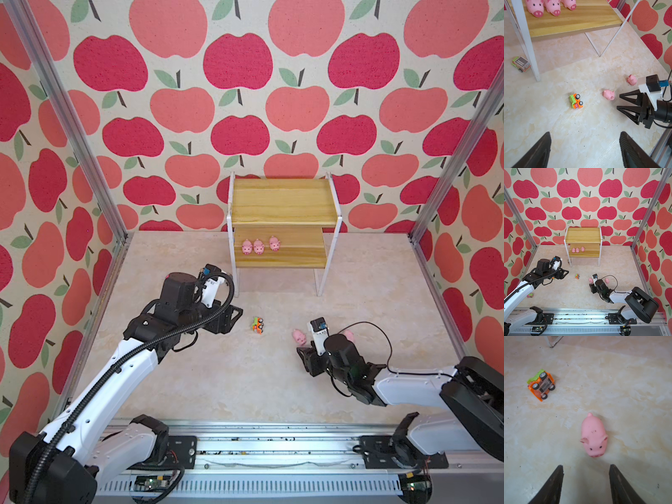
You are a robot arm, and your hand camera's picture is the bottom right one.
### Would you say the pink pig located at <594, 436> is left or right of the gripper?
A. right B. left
A

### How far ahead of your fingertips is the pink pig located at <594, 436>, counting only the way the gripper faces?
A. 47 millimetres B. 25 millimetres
B

